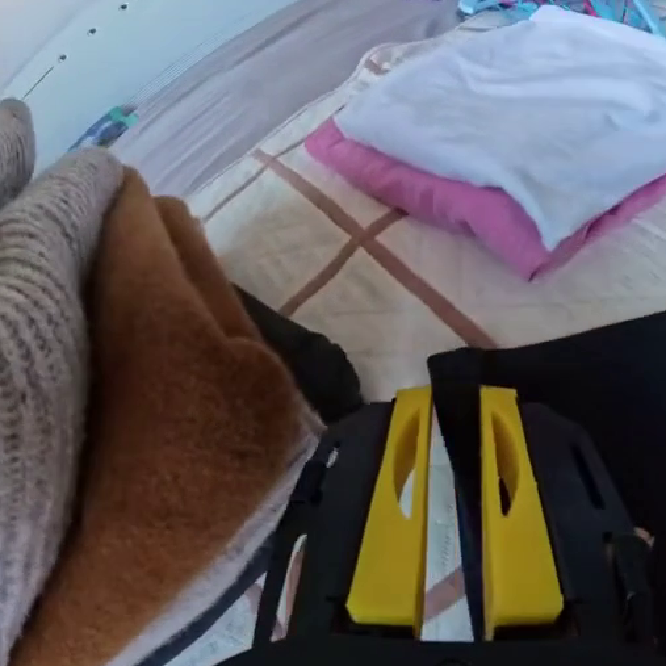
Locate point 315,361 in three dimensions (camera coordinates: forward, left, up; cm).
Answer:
(22.5, 1.1, -1.7)

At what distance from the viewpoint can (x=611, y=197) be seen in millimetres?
183

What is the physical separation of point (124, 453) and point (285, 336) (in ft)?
0.451

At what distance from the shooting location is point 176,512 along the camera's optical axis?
0.132 m

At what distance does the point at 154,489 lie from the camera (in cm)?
12.9

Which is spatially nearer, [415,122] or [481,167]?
[481,167]

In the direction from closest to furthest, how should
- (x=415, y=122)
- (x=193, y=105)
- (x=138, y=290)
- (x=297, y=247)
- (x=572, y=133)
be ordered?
(x=138, y=290) → (x=572, y=133) → (x=415, y=122) → (x=297, y=247) → (x=193, y=105)

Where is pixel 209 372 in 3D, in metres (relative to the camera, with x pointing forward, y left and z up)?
(0.132, 0.045, -0.013)

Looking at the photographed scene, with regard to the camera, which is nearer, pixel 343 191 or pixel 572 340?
pixel 572 340

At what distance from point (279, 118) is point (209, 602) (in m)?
0.637

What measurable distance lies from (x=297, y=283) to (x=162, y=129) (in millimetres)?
977

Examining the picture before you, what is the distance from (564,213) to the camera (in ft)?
0.587

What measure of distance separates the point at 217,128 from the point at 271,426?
75.2cm

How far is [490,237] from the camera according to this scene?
0.225m

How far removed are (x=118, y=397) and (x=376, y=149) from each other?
0.286m

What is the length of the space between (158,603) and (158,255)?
0.542 ft

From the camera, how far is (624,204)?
0.686 feet

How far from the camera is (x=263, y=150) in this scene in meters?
0.519

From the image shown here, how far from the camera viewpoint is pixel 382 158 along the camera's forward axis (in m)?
0.315

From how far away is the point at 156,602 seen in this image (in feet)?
0.466

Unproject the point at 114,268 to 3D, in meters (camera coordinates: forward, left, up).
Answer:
(0.167, 0.106, 0.033)

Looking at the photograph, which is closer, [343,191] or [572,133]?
[572,133]

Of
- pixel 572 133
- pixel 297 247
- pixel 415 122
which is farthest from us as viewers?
pixel 297 247
